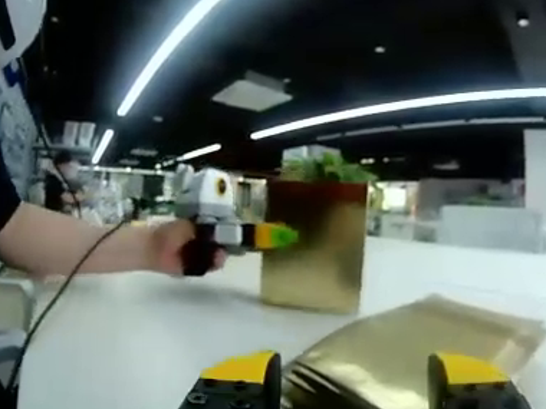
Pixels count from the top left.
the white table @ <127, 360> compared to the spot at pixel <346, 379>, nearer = spot at pixel <346, 379>
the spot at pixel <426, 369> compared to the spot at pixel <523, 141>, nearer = spot at pixel <426, 369>
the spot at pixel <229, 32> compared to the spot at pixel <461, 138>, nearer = spot at pixel <229, 32>
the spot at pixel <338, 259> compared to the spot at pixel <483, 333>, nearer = spot at pixel <483, 333>
